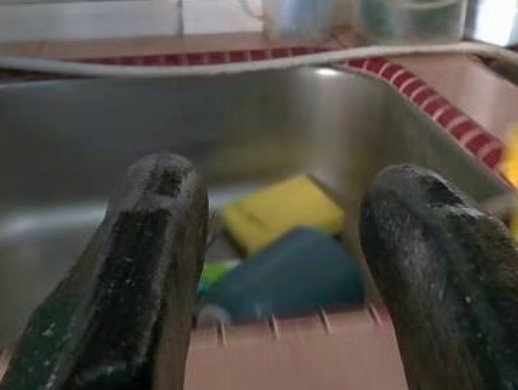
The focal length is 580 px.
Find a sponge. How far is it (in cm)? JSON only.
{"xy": [258, 220], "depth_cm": 49.7}
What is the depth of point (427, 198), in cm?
8.3
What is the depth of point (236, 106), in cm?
51.1
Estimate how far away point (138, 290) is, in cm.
6.3
